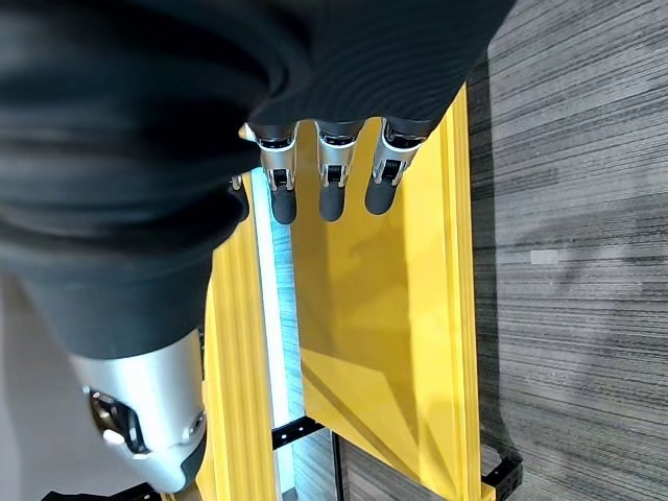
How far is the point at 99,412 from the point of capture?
0.230ft

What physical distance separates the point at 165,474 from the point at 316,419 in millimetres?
688

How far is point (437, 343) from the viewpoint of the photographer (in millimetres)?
439

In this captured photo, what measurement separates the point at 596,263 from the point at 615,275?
0.02m

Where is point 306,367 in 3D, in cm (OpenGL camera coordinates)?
(-2.6, -22.4, -72.5)

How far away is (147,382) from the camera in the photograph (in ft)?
0.23

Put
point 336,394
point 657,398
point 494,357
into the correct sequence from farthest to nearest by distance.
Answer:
point 336,394
point 494,357
point 657,398

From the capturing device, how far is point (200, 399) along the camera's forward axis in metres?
0.08

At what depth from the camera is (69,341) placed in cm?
6.2

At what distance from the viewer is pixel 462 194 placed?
1.357 feet

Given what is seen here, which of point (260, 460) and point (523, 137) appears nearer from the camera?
point (260, 460)

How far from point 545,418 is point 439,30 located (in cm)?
60.0

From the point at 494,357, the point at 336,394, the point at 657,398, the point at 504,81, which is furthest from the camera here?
the point at 336,394

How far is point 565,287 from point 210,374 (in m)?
0.47

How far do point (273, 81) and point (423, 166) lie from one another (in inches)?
16.19

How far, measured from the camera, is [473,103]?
0.53 meters

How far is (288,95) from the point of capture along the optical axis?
2.78 inches

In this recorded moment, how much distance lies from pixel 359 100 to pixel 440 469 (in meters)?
0.53

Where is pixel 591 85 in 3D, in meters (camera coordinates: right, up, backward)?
(0.345, 0.229, -0.414)

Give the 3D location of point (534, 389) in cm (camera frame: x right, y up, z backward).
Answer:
(32.8, -18.7, -50.0)

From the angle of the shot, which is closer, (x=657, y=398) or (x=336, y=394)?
(x=657, y=398)

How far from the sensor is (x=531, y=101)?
467mm

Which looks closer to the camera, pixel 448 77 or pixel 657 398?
pixel 448 77
